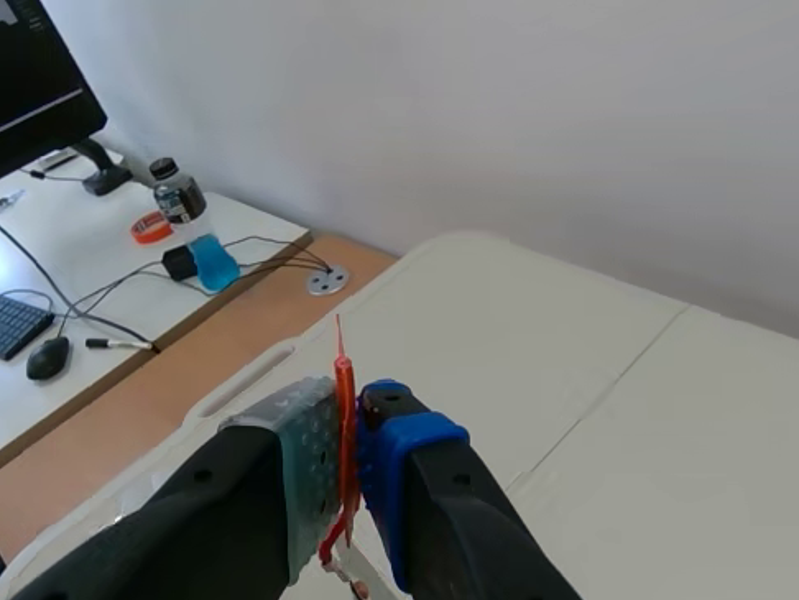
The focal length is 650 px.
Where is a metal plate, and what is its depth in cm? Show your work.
Position in the image: (323, 285)
Opposite edges: (307, 288), (349, 273)
Apparent size = √((349 - 307)² + (288 - 273)²) = 45 px
True size ≈ 7.3 cm
Distance from the camera = focal length · true size / apparent size = 650 · 7.3 / 45 = 105.4 cm
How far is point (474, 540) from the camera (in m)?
0.076
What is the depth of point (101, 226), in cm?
139.4
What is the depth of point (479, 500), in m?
0.086
